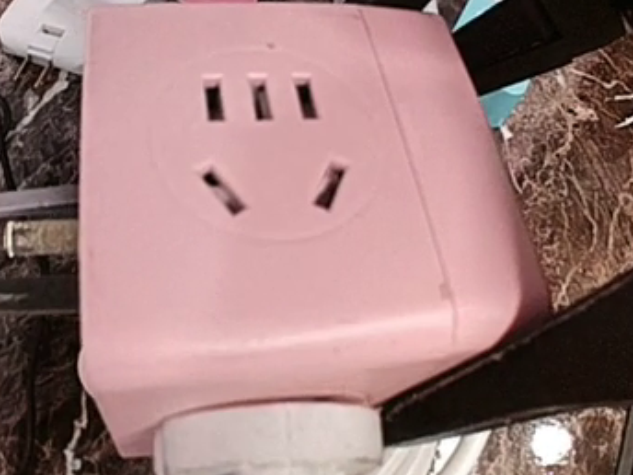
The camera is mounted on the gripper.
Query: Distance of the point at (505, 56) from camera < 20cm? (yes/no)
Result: Yes.
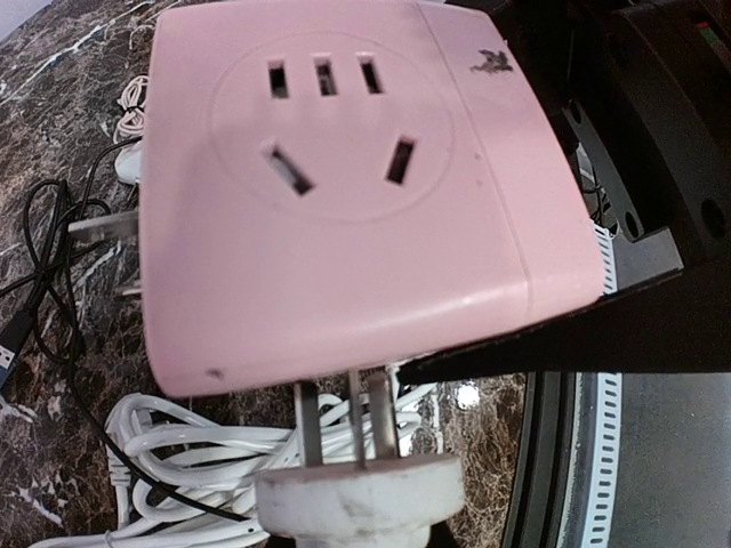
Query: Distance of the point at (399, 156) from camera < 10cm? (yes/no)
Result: Yes.
